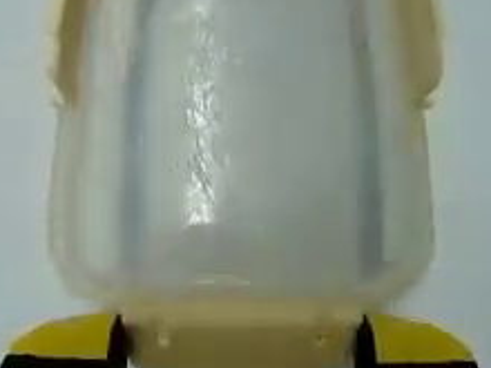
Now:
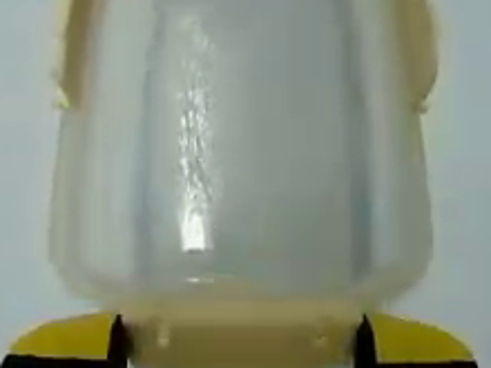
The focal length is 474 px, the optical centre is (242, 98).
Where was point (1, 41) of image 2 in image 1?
out of view
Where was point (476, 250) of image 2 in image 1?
out of view
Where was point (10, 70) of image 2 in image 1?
out of view
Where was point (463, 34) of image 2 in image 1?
out of view
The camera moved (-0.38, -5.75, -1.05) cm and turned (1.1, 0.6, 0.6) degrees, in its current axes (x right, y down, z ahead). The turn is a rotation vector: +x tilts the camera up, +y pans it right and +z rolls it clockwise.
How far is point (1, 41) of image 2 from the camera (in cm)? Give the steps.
Match in image 1: out of view, so can't triangulate
Estimated depth ≈ 26.3 cm
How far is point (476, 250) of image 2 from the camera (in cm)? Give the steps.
Match in image 1: out of view, so can't triangulate
Estimated depth ≈ 20.7 cm
